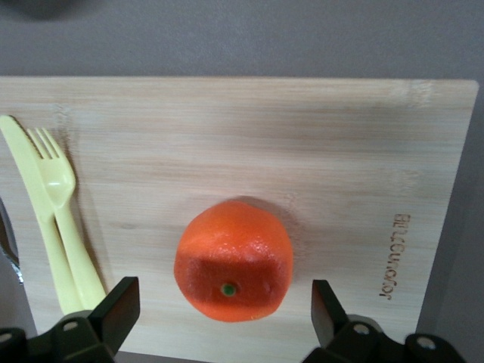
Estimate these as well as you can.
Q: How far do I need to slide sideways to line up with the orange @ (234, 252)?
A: right: 0.5cm
